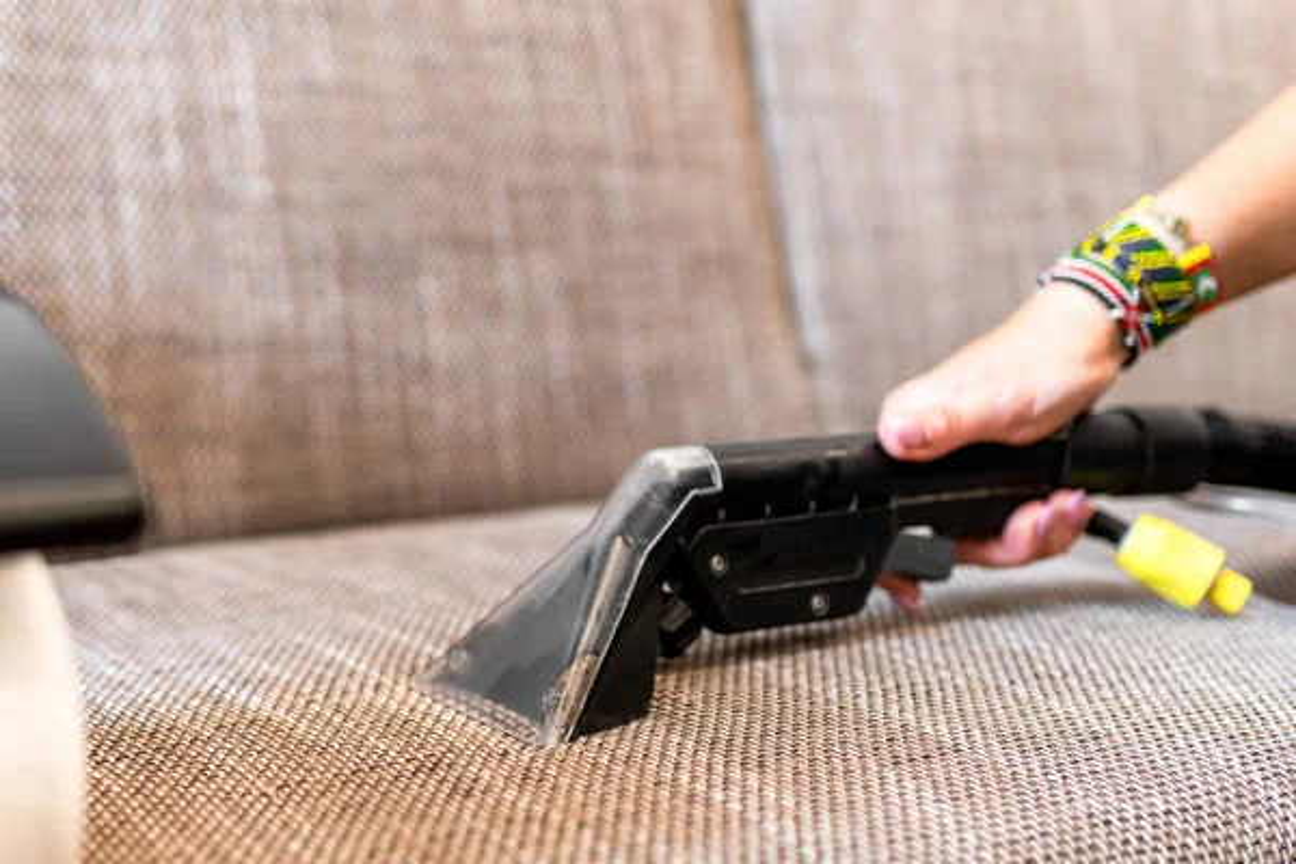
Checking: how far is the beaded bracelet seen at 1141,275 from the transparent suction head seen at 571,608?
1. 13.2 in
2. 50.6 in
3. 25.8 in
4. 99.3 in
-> 1
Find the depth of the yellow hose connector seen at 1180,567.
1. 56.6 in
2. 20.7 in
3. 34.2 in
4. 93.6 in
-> 3
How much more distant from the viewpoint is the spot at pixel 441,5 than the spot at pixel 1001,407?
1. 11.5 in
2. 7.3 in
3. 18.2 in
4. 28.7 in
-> 1
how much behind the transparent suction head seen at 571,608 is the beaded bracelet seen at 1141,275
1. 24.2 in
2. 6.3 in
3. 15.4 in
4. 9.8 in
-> 2
